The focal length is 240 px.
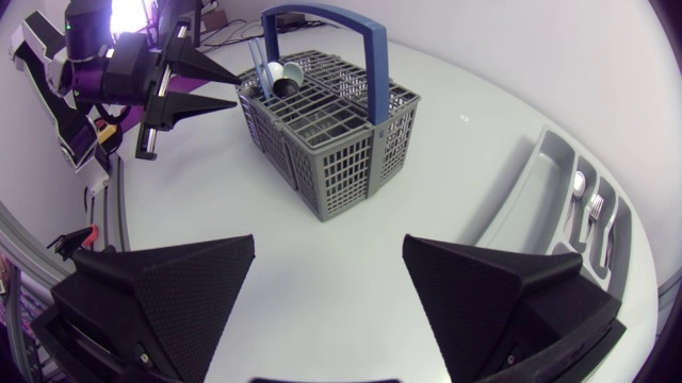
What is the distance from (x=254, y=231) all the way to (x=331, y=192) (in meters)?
0.113

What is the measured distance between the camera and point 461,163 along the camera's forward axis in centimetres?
34.0

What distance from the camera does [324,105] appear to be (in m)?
0.237

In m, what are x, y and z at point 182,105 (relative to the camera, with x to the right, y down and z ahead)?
(-0.144, -0.071, 0.196)

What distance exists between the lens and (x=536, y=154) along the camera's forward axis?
0.271 metres

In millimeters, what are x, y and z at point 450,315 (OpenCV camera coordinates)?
(38, 44, 62)

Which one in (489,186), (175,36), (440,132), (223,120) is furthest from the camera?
(223,120)

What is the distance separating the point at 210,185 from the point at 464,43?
0.727m

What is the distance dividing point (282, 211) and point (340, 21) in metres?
0.227

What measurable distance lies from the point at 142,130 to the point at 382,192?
11.48 inches

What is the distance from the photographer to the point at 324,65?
313 mm

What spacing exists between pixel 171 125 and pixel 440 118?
1.410 feet

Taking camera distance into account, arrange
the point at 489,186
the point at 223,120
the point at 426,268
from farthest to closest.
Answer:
the point at 223,120
the point at 489,186
the point at 426,268

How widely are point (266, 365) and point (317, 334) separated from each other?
62 millimetres

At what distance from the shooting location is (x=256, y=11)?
4.297ft

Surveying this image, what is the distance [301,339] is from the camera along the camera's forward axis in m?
0.198

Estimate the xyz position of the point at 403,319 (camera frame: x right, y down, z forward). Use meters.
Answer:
(0.072, 0.141, 0.205)

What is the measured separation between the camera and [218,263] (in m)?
0.070

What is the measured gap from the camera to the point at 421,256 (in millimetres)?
85

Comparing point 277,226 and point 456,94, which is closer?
point 277,226

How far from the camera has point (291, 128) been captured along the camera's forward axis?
21.4 cm

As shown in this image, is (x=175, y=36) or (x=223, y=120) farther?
(x=223, y=120)
